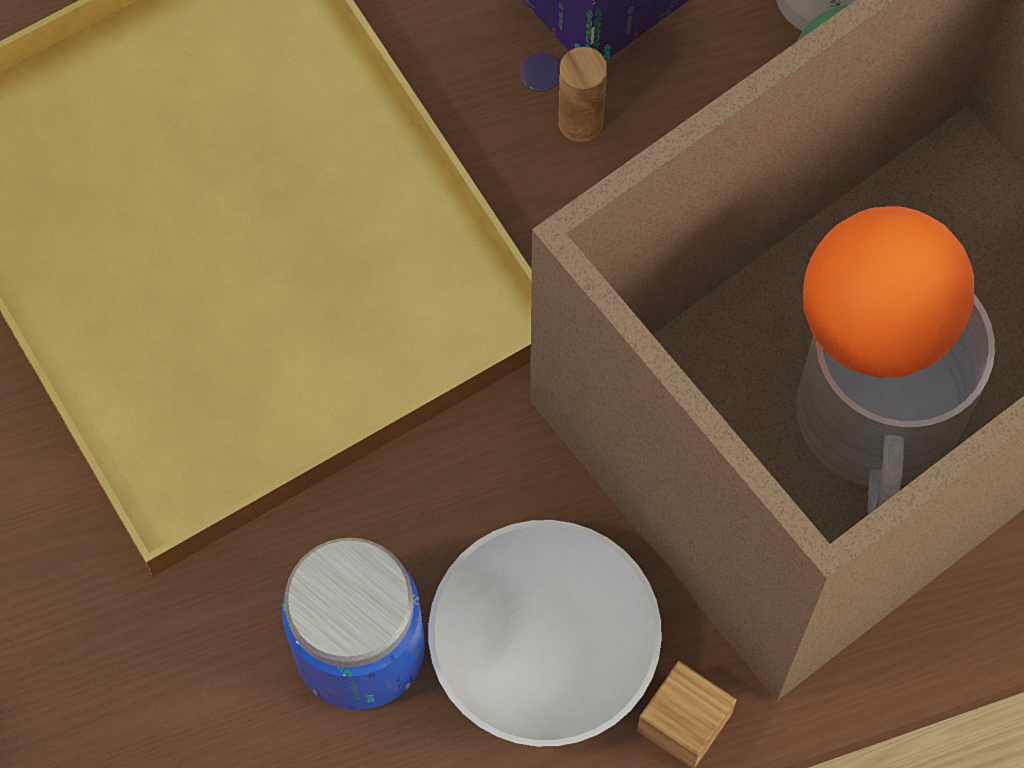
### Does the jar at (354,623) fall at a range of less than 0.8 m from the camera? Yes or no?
no

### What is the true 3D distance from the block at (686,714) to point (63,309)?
Approximately 0.39 m.

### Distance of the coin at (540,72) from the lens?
Roughly 1.38 m.

